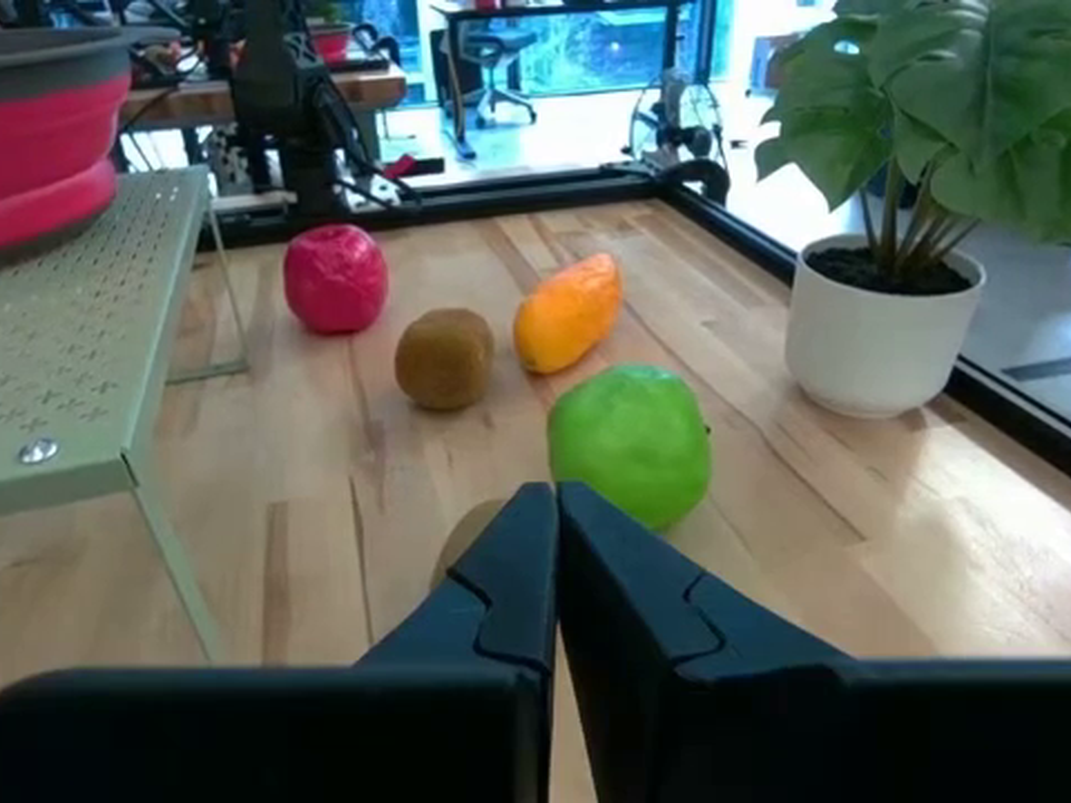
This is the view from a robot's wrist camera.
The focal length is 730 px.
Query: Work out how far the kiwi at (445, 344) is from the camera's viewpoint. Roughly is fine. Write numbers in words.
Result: four hundred twenty-one millimetres
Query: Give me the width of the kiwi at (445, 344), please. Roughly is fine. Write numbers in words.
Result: fifty-six millimetres
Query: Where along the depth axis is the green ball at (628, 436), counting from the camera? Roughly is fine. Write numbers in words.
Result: three hundred nine millimetres
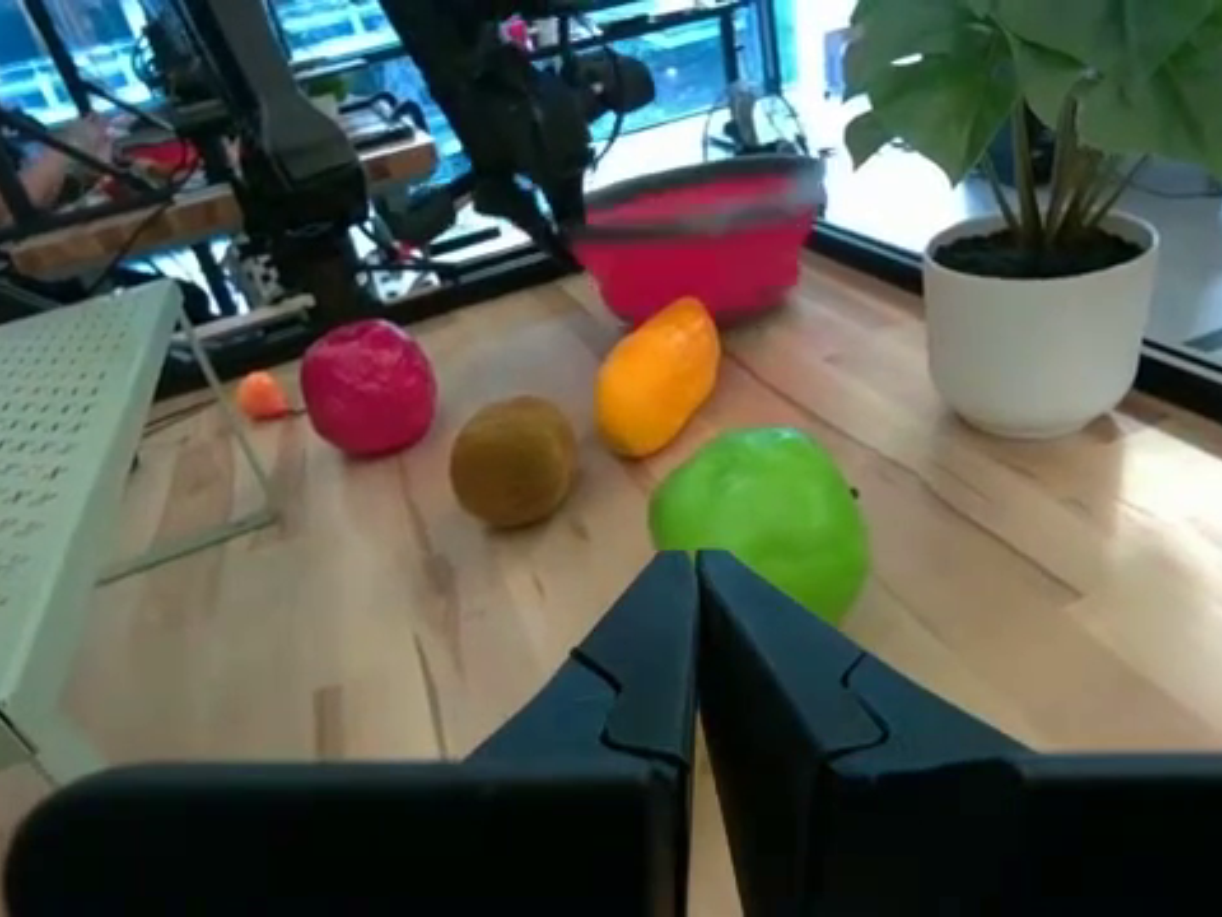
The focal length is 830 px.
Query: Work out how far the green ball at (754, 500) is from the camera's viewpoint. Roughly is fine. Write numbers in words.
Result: two hundred sixty-nine millimetres
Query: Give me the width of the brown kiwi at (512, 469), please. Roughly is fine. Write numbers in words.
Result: fifty-eight millimetres
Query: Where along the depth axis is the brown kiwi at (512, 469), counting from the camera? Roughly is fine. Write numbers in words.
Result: three hundred seventy-eight millimetres
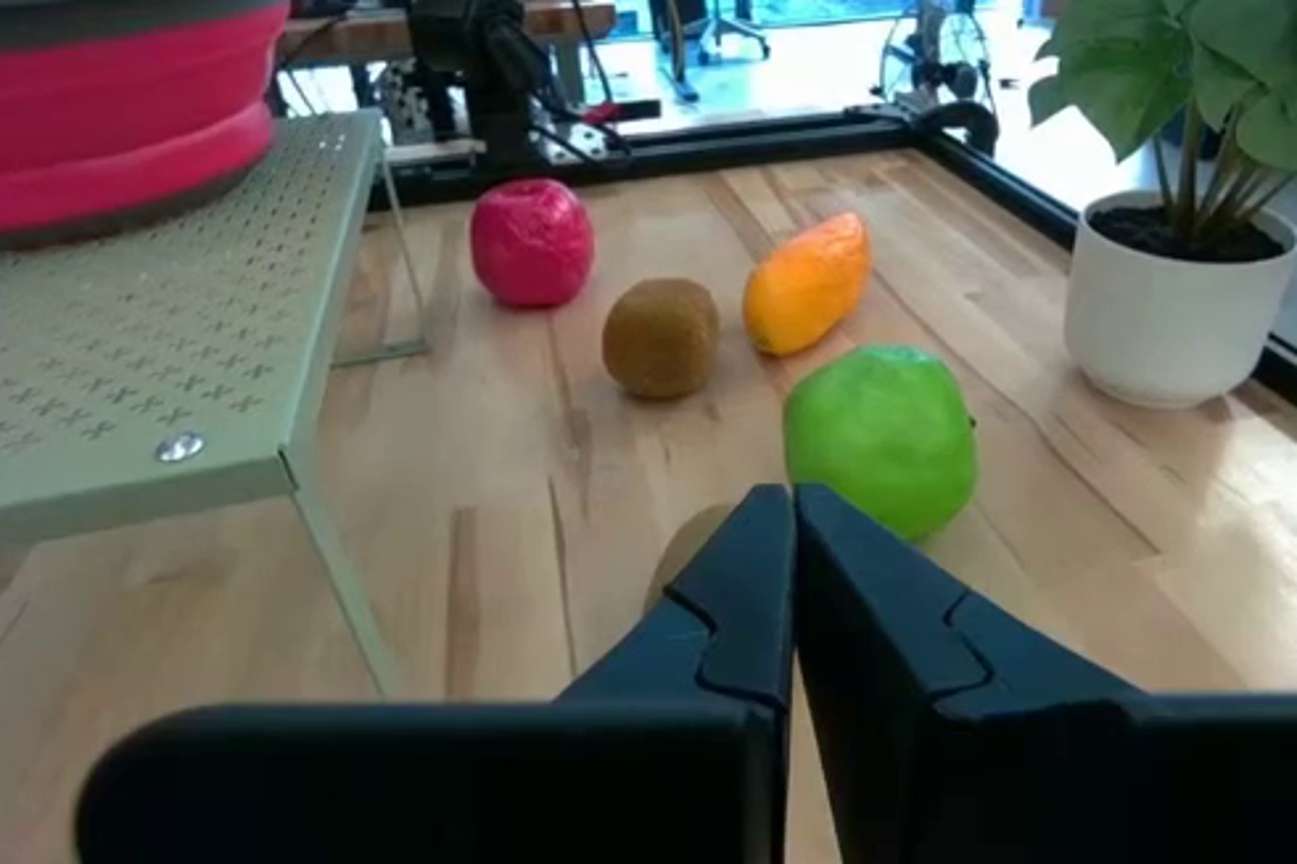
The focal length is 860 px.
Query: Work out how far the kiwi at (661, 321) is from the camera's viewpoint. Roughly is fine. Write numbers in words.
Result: four hundred twenty-one millimetres
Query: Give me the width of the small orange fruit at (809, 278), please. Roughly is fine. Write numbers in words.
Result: fifty-three millimetres
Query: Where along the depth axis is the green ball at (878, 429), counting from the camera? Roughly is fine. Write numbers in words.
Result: three hundred nine millimetres
